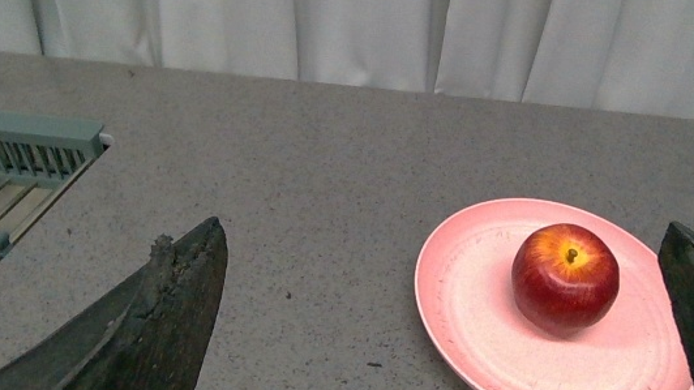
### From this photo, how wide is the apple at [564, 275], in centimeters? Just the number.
7.7

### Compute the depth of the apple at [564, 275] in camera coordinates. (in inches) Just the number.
15.1

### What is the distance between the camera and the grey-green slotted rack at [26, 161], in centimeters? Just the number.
63.8

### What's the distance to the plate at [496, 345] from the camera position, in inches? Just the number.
15.8

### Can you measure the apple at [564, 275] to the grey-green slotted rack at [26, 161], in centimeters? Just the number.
63.6

